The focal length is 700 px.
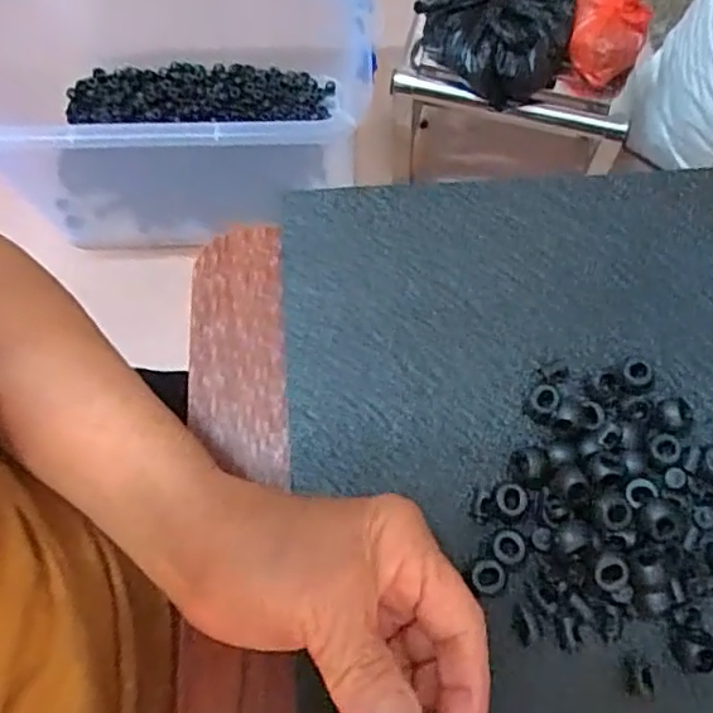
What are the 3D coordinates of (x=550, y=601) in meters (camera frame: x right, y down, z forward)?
(0.084, 0.104, 0.296)

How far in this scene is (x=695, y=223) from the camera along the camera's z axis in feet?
1.196

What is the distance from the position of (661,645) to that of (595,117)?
0.689 m

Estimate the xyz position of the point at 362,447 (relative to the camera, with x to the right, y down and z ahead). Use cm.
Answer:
(0.5, 4.2, 33.1)

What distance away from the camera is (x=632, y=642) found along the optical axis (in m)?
0.291

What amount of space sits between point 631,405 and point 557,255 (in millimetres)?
92

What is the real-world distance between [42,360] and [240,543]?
128 mm

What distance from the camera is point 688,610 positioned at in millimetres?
291

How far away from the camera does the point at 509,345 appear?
34.7 centimetres

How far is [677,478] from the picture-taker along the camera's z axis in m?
0.306

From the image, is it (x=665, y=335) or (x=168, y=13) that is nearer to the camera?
(x=665, y=335)

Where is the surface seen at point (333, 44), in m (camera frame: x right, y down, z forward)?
(-0.032, -0.487, 1.080)

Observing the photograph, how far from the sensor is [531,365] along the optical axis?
1.116ft

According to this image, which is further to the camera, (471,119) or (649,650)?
(471,119)

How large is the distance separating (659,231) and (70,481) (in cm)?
31.0

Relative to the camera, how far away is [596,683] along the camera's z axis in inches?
11.40

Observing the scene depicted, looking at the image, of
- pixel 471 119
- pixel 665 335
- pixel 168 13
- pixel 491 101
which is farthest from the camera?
pixel 168 13

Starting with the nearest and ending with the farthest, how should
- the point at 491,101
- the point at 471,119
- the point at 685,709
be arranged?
the point at 685,709 < the point at 491,101 < the point at 471,119

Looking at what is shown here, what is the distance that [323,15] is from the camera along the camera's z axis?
1052 mm

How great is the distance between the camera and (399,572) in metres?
0.250

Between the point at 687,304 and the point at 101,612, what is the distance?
0.324 metres

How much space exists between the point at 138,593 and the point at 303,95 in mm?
862
